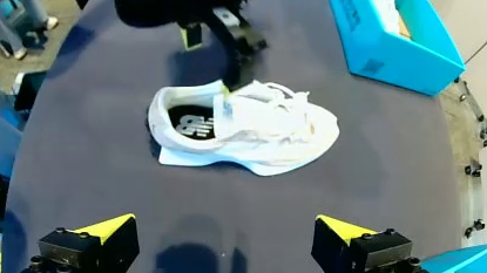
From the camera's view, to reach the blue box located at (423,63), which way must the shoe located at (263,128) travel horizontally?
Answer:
right
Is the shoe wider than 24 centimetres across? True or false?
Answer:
false
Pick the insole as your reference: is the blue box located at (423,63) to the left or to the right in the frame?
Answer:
right
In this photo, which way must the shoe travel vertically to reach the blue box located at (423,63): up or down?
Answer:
up
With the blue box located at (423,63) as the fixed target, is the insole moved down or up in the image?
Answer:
up
